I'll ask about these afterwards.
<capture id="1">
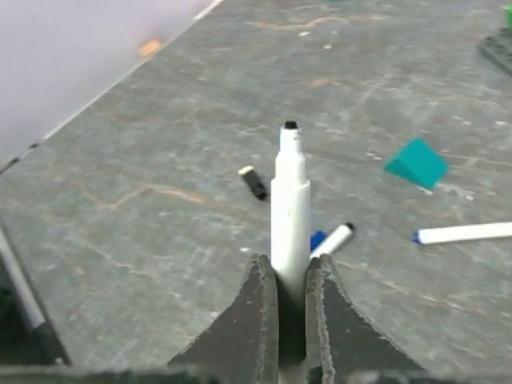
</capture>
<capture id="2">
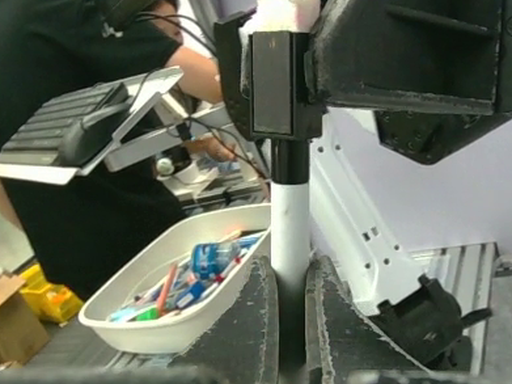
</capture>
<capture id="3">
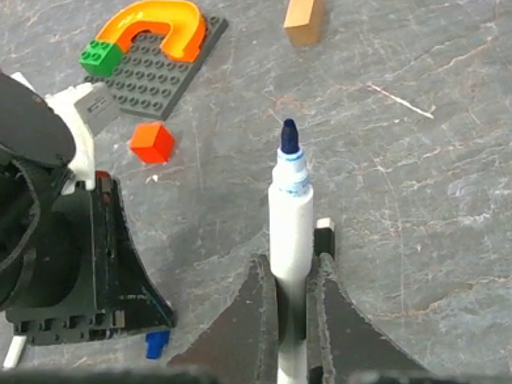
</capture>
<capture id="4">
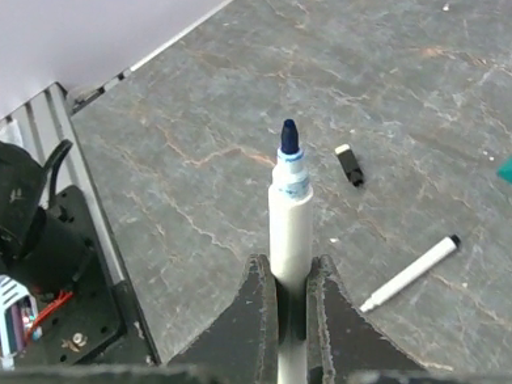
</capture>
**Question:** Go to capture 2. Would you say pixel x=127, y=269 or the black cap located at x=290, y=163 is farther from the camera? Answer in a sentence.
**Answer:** Of pixel x=127, y=269 and the black cap located at x=290, y=163, the more distant from the viewpoint is pixel x=127, y=269.

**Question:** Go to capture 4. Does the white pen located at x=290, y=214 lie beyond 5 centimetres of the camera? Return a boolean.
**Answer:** true

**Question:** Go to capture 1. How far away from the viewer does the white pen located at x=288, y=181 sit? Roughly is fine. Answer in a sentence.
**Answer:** The range from the camera to the white pen located at x=288, y=181 is 12 centimetres.

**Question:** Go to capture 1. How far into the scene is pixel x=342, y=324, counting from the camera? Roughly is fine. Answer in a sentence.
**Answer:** From where the picture was taken, pixel x=342, y=324 is about 10 centimetres away.

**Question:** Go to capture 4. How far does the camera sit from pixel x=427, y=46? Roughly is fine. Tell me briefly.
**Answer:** Pixel x=427, y=46 appears at a camera distance of 50 centimetres.

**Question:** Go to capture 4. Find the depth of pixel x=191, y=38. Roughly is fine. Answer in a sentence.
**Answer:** Seen from the camera, pixel x=191, y=38 lies at a depth of 67 centimetres.

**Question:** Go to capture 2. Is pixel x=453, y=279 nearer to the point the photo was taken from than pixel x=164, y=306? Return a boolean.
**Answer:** true

